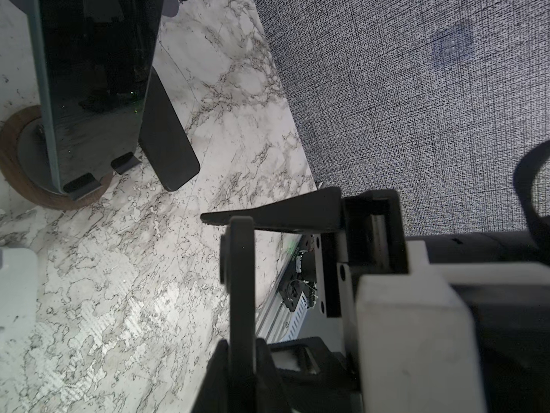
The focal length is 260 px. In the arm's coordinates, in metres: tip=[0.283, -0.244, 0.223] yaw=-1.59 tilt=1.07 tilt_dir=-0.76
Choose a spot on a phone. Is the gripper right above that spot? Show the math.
Phone: at (238, 282)
Where the gripper would land: (47, 310)
Offset right in the picture ≈ -0.012 m (measured parallel to the ground, though from here the point appears right of the landing spot)
Offset up in the picture ≈ 0.025 m
Picture right, in the arm's axes = (cos(yaw), sin(yaw)) = (cos(-1.59), sin(-1.59)) = (-0.019, -1.000)
Picture up, in the arm's axes = (-sin(yaw), cos(yaw)) = (1.000, -0.019)
Move = offset right × picture right + offset up × picture up = -0.012 × (-0.019, -1.000) + 0.025 × (1.000, -0.019) = (0.025, 0.012) m
New position = tip + move = (0.283, -0.244) + (0.025, 0.012) = (0.308, -0.232) m
Length of the move = √(0.025² + 0.012²) = 0.028 m
Lined up (within 0.02 m)? 0.028 ≥ 0.02, so no
